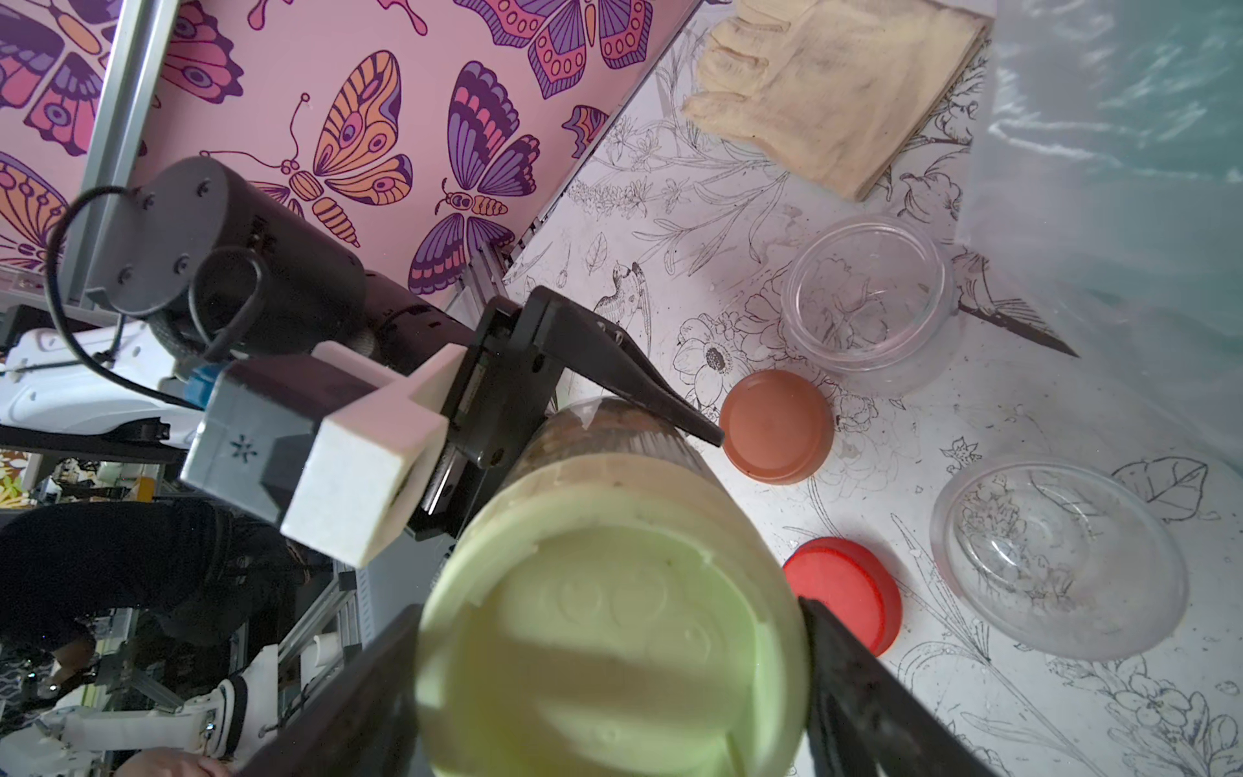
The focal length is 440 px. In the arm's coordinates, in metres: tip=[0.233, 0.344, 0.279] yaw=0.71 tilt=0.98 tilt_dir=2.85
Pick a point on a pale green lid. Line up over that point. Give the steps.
Pale green lid: pixel (604, 640)
Where the gripper would land: (613, 630)
Error right in the image ≈ 0.007 m (as if seen from straight overhead; perspective puts the point's pixel left of the landing spot)
Error up in the image ≈ 0.001 m
Image right, in the arm's axes = (cos(yaw), sin(yaw)) = (cos(0.71), sin(0.71)) = (0.758, 0.652)
Image up, in the arm's axes = (-sin(yaw), cos(yaw)) = (-0.652, 0.758)
Move = error right * image right + error up * image up = 0.007 * (0.758, 0.652) + 0.001 * (-0.652, 0.758) = (0.005, 0.005) m
Target = tip + move = (0.233, 0.344) + (0.005, 0.005) = (0.238, 0.349) m
Distance to move = sqrt(0.005^2 + 0.005^2) = 0.007 m
Already lined up (within 0.02 m)? 0.007 < 0.02, so yes
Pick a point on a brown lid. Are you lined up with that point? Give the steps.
Brown lid: pixel (776, 426)
Where the gripper would land: (613, 630)
Error right in the image ≈ -0.041 m (as if seen from straight overhead; perspective puts the point's pixel right of the landing spot)
Error up in the image ≈ 0.091 m
Image right, in the arm's axes = (cos(yaw), sin(yaw)) = (cos(0.71), sin(0.71)) = (0.758, 0.652)
Image up, in the arm's axes = (-sin(yaw), cos(yaw)) = (-0.652, 0.758)
Move = error right * image right + error up * image up = -0.041 * (0.758, 0.652) + 0.091 * (-0.652, 0.758) = (-0.090, 0.042) m
Target = tip + move = (0.233, 0.344) + (-0.090, 0.042) = (0.143, 0.386) m
Distance to move = sqrt((-0.090)^2 + 0.042^2) = 0.099 m
Lined up (within 0.02 m)? 0.099 >= 0.02, so no
